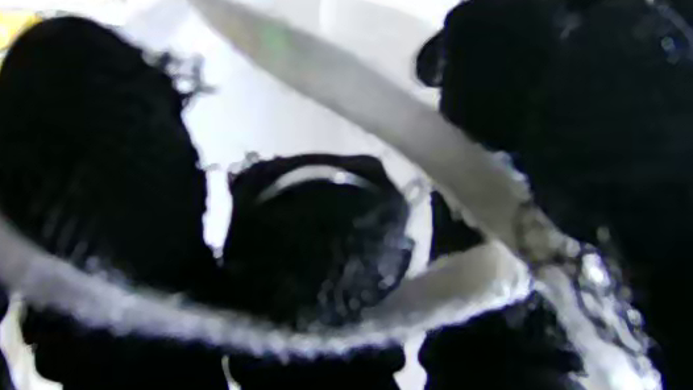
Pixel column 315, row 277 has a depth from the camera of 8 centimeters.
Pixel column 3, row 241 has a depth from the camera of 7 centimeters.
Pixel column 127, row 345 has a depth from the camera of 8 centimeters.
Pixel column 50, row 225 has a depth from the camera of 7 centimeters.
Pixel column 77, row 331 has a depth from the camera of 8 centimeters.
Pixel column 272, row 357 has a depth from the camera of 9 centimeters.
